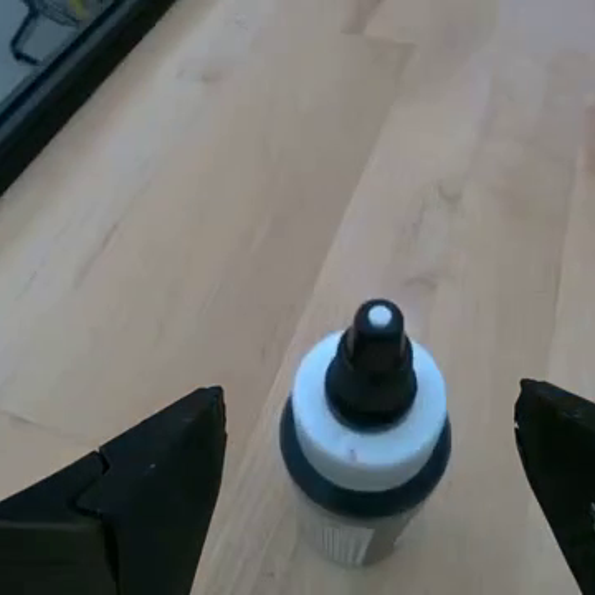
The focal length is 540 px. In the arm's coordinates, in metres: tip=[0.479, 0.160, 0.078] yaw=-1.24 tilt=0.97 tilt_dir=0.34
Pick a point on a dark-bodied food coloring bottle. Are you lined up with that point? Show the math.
Dark-bodied food coloring bottle: pixel (367, 412)
Spot straight below the gripper: (368, 396)
Gap right in the picture: about -0.001 m
Gap up in the picture: about -0.010 m
Picture right, in the arm's axes = (cos(yaw), sin(yaw)) = (cos(-1.24), sin(-1.24)) = (0.325, -0.946)
Picture up, in the arm's axes = (-sin(yaw), cos(yaw)) = (0.946, 0.325)
Move = gap right * picture right + gap up * picture up = -0.001 * (0.325, -0.946) + (-0.010) * (0.946, 0.325) = (-0.010, -0.002) m
Goal = tip + move = (0.479, 0.160) + (-0.010, -0.002) = (0.469, 0.158) m
Length of the move = sqrt((-0.010)^2 + (-0.002)^2) = 0.010 m
Lined up (within 0.02 m)? 0.010 < 0.02, so yes
